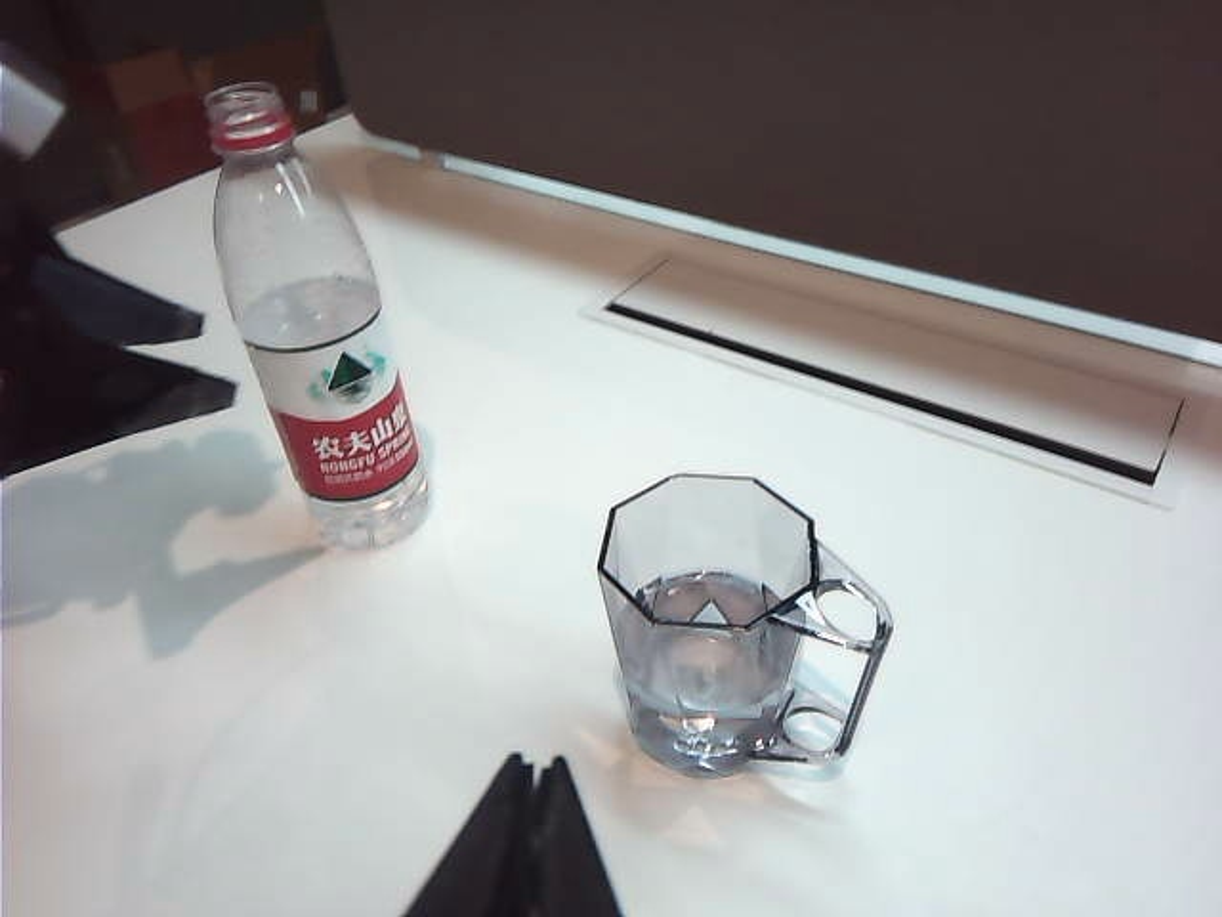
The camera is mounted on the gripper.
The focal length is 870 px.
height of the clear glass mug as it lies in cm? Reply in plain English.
The clear glass mug rises 10.2 cm from the table.

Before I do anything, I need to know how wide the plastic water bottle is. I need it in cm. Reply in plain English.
Edge to edge, the plastic water bottle spans 6.1 cm.

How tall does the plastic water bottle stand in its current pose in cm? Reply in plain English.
As it sits, the plastic water bottle is 22.4 cm tall.

